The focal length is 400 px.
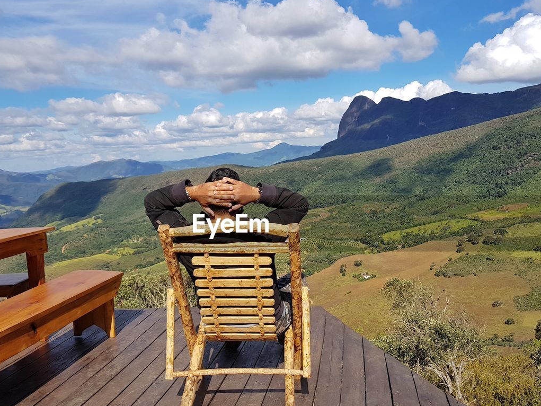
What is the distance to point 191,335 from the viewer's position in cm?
269

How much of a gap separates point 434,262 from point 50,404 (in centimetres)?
6688

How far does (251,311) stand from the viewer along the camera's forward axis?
8.25 feet

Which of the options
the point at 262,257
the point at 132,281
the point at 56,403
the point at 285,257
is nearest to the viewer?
the point at 262,257

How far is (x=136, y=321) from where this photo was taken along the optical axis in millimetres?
4721

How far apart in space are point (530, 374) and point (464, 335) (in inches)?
236

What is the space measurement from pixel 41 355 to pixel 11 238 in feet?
3.83

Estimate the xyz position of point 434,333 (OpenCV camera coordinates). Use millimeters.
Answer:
(9813, 7854, 23310)

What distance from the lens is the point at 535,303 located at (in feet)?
141

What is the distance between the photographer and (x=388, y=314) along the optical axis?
135 ft

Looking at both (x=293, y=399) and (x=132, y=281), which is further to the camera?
(x=132, y=281)

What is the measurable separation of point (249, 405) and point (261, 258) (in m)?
1.21

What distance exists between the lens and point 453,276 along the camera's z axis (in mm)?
54859

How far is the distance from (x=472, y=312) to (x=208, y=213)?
48.1 meters

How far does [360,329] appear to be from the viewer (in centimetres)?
3984

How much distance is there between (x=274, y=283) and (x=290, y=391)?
2.26 ft

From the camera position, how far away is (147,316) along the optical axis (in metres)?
4.88

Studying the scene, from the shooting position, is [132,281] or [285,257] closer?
[132,281]

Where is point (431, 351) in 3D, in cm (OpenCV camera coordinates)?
(902, 838, 2181)

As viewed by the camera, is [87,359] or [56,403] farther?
[87,359]

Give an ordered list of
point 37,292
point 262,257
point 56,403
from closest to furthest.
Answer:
point 262,257 → point 56,403 → point 37,292

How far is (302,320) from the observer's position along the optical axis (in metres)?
2.82

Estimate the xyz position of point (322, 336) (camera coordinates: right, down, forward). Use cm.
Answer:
(55, 142, 413)
